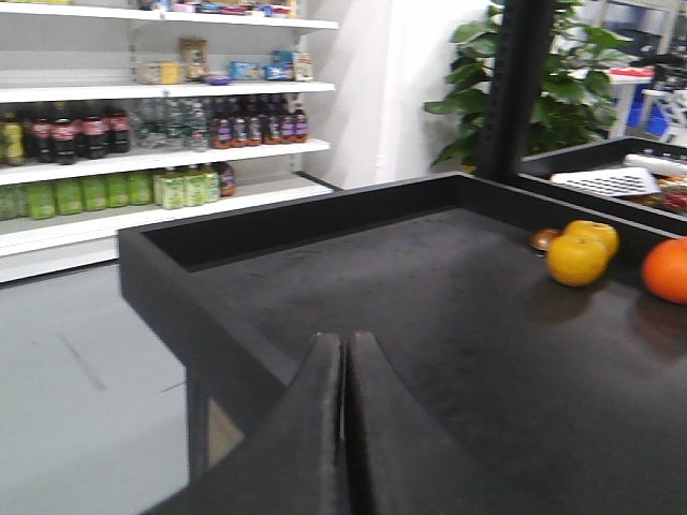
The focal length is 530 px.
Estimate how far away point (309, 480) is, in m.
0.064
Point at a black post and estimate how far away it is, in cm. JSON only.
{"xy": [528, 18], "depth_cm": 100.9}
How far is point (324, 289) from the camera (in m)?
0.757
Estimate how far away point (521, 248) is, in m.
0.961
